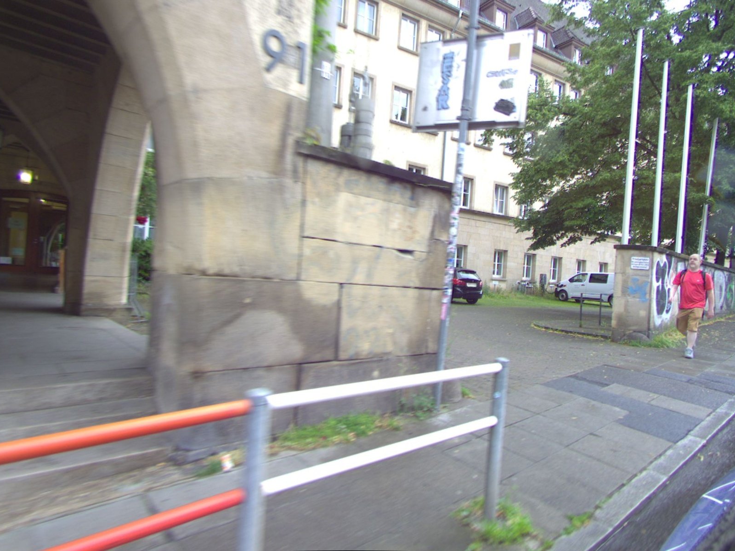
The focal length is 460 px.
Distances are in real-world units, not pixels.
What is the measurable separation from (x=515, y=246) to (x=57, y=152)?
26705mm

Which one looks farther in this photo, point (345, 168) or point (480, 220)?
point (480, 220)

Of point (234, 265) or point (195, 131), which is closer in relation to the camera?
point (195, 131)

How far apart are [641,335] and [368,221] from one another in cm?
742

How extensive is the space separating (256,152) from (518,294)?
26622 mm

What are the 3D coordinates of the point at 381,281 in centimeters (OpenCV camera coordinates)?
(13, 5, 404)

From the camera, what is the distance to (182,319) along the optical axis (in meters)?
3.02

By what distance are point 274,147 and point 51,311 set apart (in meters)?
5.36

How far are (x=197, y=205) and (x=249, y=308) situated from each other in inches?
30.1

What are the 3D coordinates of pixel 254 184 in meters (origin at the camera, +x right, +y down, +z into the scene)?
(-0.79, -0.61, 3.17)

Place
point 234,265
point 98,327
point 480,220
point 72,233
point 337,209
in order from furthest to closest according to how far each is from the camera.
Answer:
1. point 480,220
2. point 72,233
3. point 98,327
4. point 337,209
5. point 234,265

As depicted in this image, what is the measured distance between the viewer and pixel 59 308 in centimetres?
696

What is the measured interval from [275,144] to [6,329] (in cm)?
377

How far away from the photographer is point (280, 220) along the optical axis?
3321mm

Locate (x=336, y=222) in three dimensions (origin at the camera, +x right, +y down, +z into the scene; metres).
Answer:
(-0.25, -0.41, 3.69)

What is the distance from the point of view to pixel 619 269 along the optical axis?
933 centimetres

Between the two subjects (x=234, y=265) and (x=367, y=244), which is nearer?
(x=234, y=265)

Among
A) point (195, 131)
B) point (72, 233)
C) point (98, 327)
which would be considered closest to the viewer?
point (195, 131)

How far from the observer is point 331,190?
3622mm

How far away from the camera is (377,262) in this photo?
13.1ft

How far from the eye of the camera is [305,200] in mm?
3495

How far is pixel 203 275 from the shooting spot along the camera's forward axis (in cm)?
297

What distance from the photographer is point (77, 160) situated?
662 centimetres
